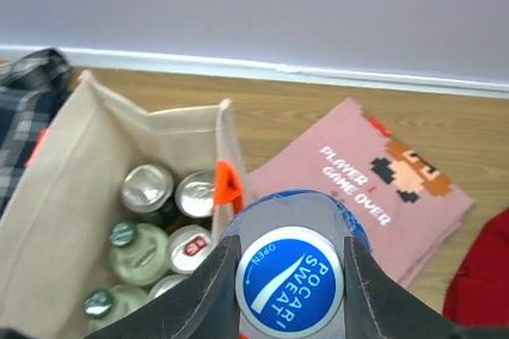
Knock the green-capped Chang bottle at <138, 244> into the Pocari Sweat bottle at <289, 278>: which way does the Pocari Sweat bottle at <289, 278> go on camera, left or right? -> Right.
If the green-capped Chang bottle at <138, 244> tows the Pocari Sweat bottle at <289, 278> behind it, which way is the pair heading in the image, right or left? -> Left.
